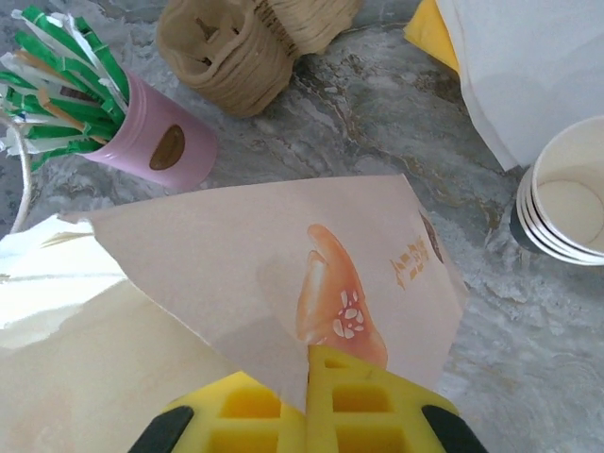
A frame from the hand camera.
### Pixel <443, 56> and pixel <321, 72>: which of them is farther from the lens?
pixel <321, 72>

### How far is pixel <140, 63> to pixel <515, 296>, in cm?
60.6 centimetres

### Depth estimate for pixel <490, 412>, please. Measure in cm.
35.6 centimetres

